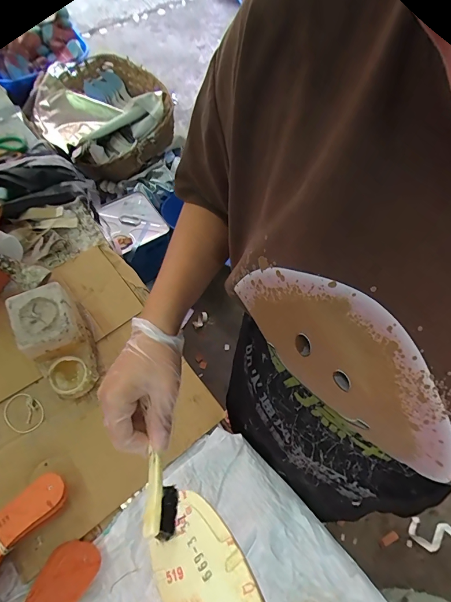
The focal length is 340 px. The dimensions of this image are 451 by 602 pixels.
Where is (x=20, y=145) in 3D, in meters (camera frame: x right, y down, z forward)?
(-0.601, -0.457, 1.009)

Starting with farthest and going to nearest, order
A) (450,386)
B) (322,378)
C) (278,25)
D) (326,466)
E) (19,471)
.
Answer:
(19,471) → (326,466) → (322,378) → (278,25) → (450,386)

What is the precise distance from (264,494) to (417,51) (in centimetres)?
65.4

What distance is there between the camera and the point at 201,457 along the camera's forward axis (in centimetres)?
64.5

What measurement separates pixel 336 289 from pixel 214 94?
0.192m

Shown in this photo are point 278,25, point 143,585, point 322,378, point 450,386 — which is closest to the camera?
point 450,386

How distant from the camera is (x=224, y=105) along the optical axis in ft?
0.919

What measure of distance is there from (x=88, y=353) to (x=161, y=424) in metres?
0.441

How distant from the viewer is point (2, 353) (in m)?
0.793

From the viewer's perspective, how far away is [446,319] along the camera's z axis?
0.634 ft

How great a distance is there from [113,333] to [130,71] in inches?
49.08

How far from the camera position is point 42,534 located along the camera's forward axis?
0.590 metres

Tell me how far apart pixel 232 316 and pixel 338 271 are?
1307 mm

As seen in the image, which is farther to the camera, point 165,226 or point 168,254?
point 165,226

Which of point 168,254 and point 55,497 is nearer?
point 168,254

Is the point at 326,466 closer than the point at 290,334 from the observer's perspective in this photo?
No

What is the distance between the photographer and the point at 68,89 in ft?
4.309

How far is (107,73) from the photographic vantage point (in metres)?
1.439

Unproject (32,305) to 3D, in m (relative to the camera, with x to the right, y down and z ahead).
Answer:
(-0.368, 0.009, 0.655)

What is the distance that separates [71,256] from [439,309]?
0.822m

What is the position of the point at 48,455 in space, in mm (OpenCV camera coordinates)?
(-334, 291, 650)

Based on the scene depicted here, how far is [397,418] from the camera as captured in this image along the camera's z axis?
22.5 centimetres

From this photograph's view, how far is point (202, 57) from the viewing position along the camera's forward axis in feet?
6.573
